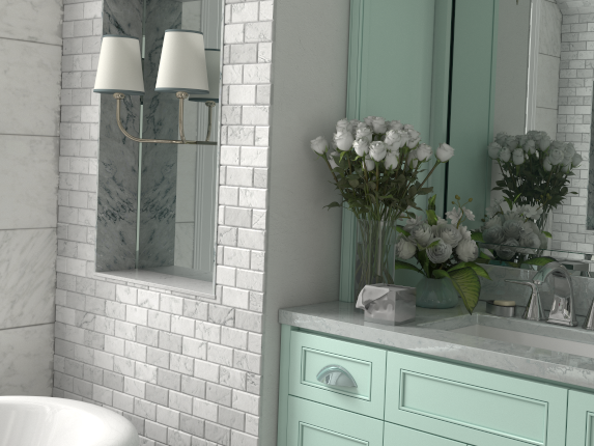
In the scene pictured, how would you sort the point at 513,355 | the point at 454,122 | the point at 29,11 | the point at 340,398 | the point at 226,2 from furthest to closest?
the point at 29,11, the point at 454,122, the point at 226,2, the point at 340,398, the point at 513,355

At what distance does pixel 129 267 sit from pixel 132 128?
0.55 meters

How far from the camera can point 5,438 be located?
10.8 feet

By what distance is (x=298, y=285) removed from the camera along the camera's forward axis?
3.10m

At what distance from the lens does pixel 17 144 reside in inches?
144

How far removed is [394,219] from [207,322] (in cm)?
74

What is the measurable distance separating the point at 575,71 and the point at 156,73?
162 cm

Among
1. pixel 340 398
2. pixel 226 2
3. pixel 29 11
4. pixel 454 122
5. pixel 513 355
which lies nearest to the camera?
pixel 513 355

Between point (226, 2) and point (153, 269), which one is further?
point (153, 269)

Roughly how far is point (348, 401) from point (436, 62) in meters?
1.34

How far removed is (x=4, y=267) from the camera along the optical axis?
3680mm

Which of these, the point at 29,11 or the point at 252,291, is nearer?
the point at 252,291

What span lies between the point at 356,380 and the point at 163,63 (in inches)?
48.6

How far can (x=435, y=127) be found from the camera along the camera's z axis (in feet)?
11.3

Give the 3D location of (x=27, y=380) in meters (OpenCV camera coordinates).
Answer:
(-1.06, 0.62, 3.79)

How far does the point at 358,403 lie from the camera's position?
9.24ft

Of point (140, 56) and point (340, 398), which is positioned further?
point (140, 56)

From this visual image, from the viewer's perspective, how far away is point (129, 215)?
12.2ft

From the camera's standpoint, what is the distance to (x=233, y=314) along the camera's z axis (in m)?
3.09

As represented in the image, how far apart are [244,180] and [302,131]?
0.25 metres

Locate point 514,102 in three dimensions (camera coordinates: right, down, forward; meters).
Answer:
(0.77, -0.43, 3.20)

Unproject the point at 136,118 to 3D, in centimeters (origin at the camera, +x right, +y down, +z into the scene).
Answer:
(-63, -41, 370)

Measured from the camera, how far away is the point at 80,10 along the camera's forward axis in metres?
3.67
